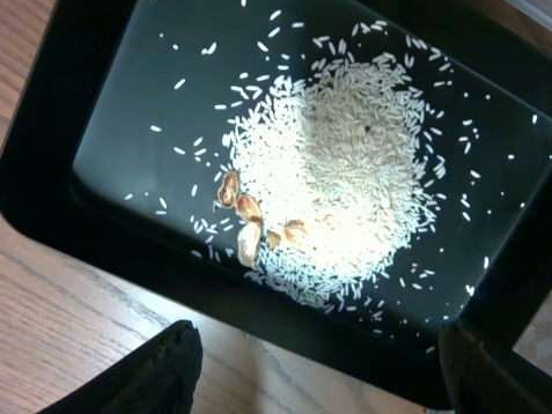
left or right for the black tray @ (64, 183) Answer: Left.
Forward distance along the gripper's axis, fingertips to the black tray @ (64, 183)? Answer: 12.0 centimetres.
